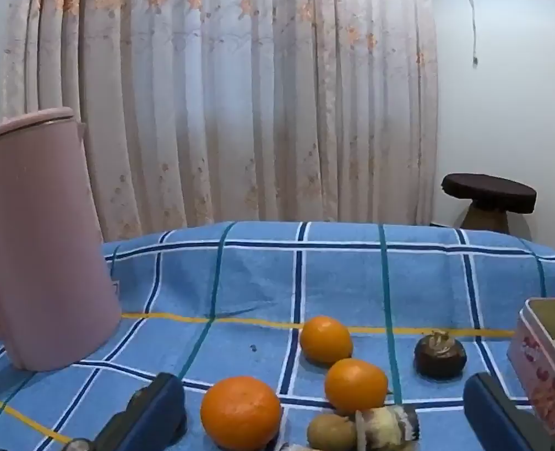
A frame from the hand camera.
What's the distance to the spot at pixel x=108, y=351 from the camera position? Answer: 25.7 centimetres
Calculate the distance from the spot at pixel x=106, y=181 to the spot at pixel x=136, y=88. Answer: 28.0 centimetres
From the camera, how far is the spot at pixel x=324, y=321? Answer: 23.4 centimetres
Tell me how far into the scene the spot at pixel x=136, y=88 sits, measured from the camera. Answer: 86.6 centimetres
What is the distance between the camera and the spot at pixel x=184, y=195? Answer: 102.1 centimetres
what is distance of the spot at pixel x=235, y=42 to the camera Answer: 103.5 centimetres
